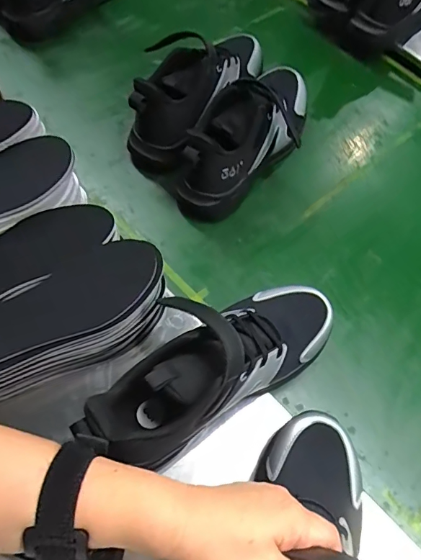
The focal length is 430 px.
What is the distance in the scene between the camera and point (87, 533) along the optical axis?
0.795 ft

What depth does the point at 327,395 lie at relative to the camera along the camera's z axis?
1.547 ft

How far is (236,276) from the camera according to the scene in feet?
1.753

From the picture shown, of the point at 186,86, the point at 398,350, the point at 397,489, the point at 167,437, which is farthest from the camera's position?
the point at 186,86

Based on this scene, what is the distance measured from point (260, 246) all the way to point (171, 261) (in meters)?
0.116

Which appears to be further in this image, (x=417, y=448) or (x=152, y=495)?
(x=417, y=448)

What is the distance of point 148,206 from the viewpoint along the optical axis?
1.923 feet

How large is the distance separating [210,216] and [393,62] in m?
0.451

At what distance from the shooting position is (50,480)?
245 mm

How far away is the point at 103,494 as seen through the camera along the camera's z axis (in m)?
0.244

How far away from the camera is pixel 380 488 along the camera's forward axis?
1.402ft

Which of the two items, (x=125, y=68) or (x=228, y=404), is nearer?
(x=228, y=404)

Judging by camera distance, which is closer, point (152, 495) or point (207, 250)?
point (152, 495)

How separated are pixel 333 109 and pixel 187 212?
0.324 m

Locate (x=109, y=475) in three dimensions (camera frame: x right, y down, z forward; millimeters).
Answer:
(-60, 117, 254)

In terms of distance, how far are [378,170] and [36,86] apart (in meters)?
0.503

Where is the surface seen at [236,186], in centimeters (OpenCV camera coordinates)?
(3.3, -11.8, 54.5)

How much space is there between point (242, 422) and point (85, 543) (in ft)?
0.829

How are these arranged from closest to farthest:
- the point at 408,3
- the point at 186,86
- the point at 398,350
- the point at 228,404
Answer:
the point at 228,404 < the point at 398,350 < the point at 186,86 < the point at 408,3

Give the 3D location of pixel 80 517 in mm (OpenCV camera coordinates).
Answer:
(-74, 135, 240)

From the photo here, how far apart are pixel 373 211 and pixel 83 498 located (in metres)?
0.508

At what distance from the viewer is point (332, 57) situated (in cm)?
70.4

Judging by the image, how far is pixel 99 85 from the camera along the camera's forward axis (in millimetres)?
680
